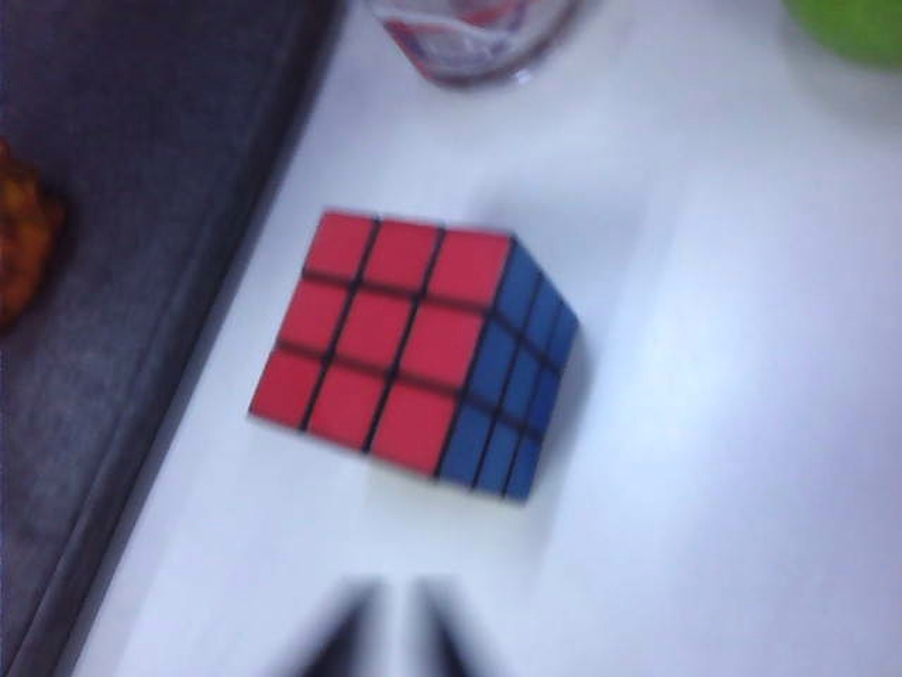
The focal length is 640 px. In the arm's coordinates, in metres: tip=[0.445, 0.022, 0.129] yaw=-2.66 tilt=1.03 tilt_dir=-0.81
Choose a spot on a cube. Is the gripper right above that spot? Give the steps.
Cube: at (424, 339)
Spot straight below the gripper: (566, 605)
Offset right in the picture ≈ -0.012 m
Offset up in the picture ≈ 0.054 m
Picture right, in the arm's axes = (cos(yaw), sin(yaw)) = (cos(-2.66), sin(-2.66)) = (-0.886, -0.463)
Picture up, in the arm's axes = (-sin(yaw), cos(yaw)) = (0.463, -0.886)
Move = offset right * picture right + offset up * picture up = -0.012 * (-0.886, -0.463) + 0.054 * (0.463, -0.886) = (0.036, -0.042) m
New position = tip + move = (0.445, 0.022) + (0.036, -0.042) = (0.481, -0.020) m
Length of the move = sqrt(0.036^2 + (-0.042)^2) = 0.055 m
Lined up (within 0.02 m)? 0.055 >= 0.02, so no
